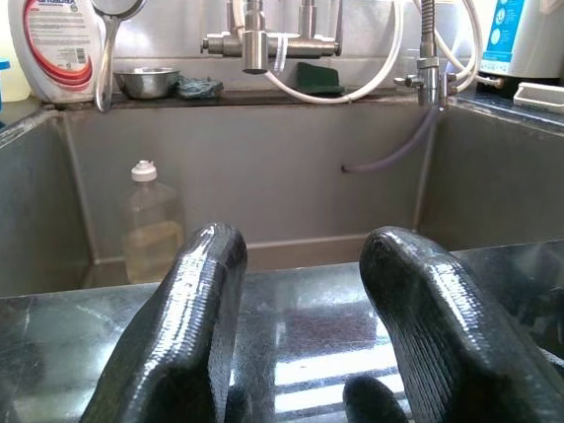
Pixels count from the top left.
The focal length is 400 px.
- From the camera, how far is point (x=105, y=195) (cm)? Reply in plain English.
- Point (x=105, y=195) has a depth from the camera of 53.4cm.
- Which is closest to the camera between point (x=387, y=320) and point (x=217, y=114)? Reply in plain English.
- Looking at point (x=387, y=320) and point (x=217, y=114), what sits nearer the lens is point (x=387, y=320).
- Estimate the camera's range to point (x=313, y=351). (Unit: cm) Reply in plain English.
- The camera depth at point (x=313, y=351) is 10.8cm.
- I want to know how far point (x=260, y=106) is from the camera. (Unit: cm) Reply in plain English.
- Point (x=260, y=106) has a depth from the camera of 53.2cm.
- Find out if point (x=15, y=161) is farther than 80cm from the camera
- no
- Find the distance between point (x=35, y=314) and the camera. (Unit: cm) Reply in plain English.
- Seen from the camera, point (x=35, y=314) lies at a depth of 11.6cm.
